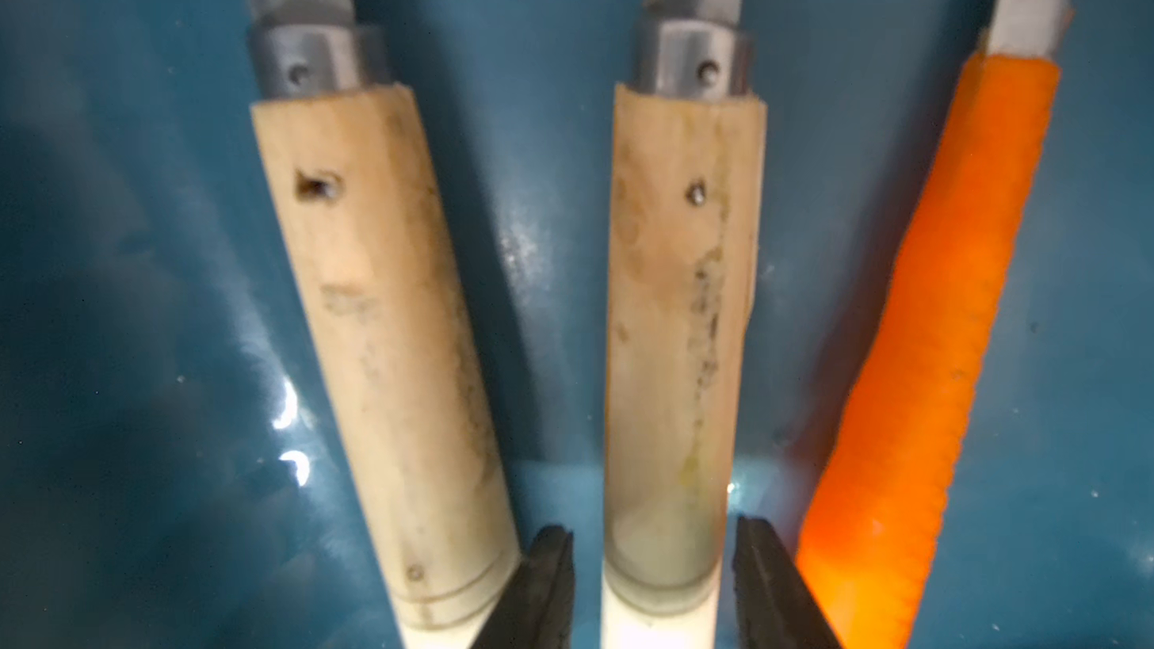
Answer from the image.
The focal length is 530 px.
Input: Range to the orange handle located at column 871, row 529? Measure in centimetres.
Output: 10.1
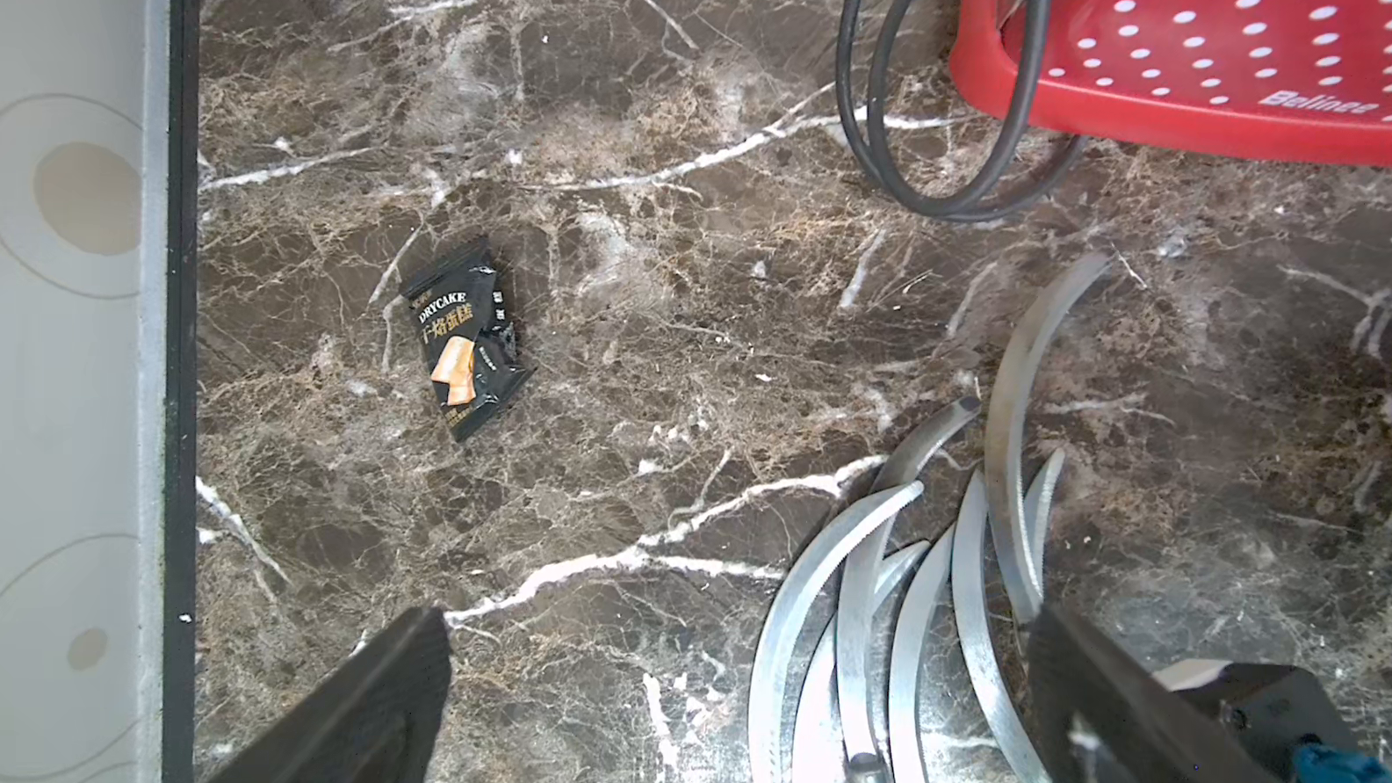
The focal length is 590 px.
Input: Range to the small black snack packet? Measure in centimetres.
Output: 27.8
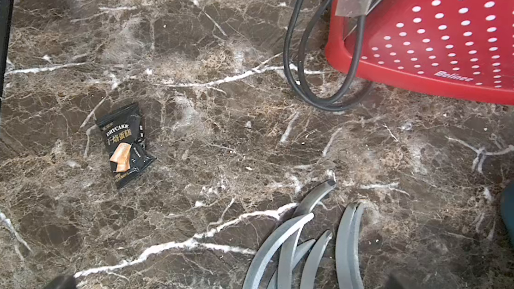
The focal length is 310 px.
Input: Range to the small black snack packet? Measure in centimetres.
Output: 35.0
